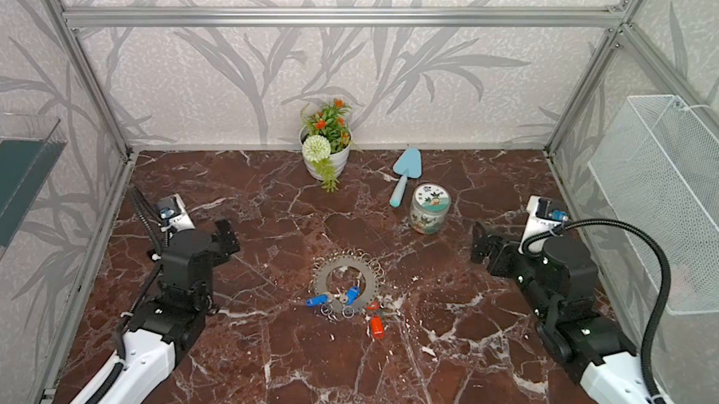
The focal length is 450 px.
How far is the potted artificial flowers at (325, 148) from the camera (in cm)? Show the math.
True size ≈ 20.4 cm
Edges: (325, 106), (325, 190)
Size in the image = 190 − 106 = 84 px
Distance = focal length × true size ÷ size in the image = 450 × 20.4 ÷ 84 = 109.3 cm
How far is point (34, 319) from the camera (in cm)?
90.3
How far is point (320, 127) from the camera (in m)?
1.078
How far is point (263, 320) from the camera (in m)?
0.926
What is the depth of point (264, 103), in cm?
118.1
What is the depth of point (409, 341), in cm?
89.7
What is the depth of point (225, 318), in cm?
93.1
